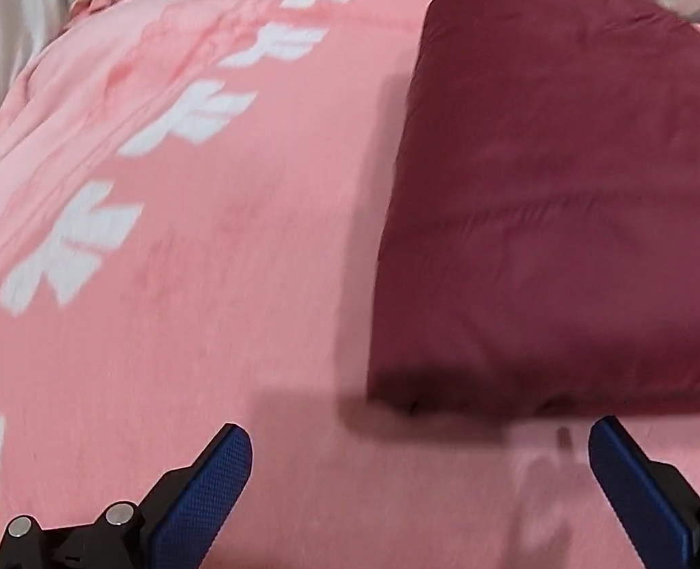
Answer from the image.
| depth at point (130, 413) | 15.0 centimetres |
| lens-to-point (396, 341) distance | 11.1 centimetres |
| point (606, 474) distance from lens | 8.4 centimetres |
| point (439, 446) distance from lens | 12.8 centimetres |
